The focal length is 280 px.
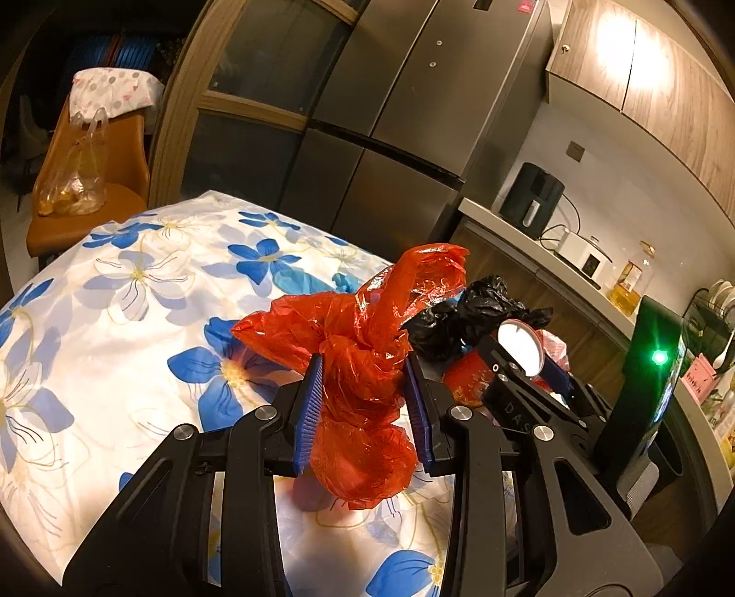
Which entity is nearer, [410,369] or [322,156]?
[410,369]

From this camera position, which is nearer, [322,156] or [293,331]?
[293,331]

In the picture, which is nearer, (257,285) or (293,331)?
(293,331)

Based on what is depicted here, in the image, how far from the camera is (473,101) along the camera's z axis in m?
0.656

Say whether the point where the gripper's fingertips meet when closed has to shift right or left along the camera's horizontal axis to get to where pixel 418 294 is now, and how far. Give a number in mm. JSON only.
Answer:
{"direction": "right", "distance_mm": 26}

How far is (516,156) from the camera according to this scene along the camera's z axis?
3.759ft

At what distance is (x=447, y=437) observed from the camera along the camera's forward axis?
0.069 meters

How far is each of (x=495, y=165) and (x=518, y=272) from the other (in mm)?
461

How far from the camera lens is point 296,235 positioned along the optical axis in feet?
1.334

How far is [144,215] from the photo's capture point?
299 mm

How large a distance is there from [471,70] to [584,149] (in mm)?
842

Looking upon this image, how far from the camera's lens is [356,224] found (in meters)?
0.985

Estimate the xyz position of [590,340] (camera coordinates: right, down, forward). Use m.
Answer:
(0.757, 0.159, 0.704)

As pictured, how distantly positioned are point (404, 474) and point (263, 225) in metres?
0.380

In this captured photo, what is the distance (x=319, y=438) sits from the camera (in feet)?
0.385

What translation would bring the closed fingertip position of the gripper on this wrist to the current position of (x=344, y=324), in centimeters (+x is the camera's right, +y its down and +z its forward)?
(-0.9, -1.9, 0.2)

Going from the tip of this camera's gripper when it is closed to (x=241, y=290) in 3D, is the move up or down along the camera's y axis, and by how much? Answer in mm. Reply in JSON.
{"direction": "up", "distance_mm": 37}

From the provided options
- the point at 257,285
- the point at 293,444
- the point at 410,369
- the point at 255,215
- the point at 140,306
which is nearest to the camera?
the point at 293,444

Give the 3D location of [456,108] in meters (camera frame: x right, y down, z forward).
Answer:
(0.284, -0.565, 0.691)

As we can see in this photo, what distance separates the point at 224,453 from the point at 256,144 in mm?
1201

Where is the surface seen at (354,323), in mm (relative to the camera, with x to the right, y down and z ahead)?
(-4, 14, 131)

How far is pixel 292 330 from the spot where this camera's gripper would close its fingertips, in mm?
43

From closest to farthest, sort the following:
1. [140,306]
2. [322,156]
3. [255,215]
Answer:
[140,306], [255,215], [322,156]

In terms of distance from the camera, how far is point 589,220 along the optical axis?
1.016 m

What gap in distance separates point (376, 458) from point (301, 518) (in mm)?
60

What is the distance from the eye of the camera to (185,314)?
184mm

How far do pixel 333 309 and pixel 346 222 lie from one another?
90.8 centimetres
